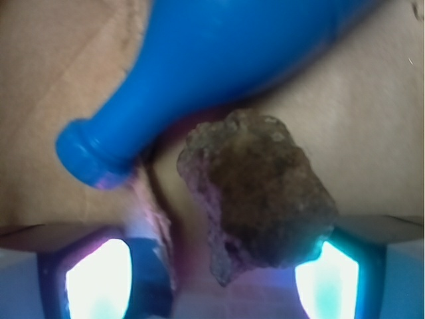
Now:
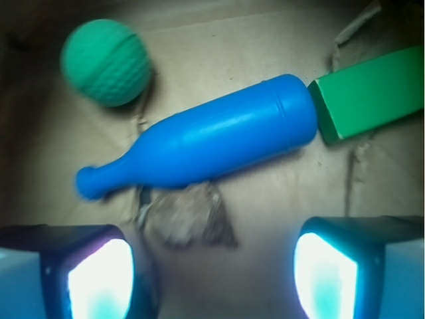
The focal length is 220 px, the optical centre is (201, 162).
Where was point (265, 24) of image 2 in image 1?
out of view
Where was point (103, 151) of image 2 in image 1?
[89, 33]
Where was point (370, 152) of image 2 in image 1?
out of view
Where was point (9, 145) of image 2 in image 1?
out of view
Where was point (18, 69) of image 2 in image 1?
out of view
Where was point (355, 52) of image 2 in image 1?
out of view
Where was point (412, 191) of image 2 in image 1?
out of view
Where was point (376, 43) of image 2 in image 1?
out of view
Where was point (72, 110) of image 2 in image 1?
out of view
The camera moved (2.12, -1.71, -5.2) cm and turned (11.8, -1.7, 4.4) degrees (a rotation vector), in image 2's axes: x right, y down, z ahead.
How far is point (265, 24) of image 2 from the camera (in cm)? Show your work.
Same point in image 1: out of view, so can't triangulate
Depth by eye ≈ 12.2 cm
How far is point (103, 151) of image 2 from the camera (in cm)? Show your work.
Same point in image 1: (89, 33)
Lens distortion: too large to triangulate
Depth by eye ≈ 12.7 cm
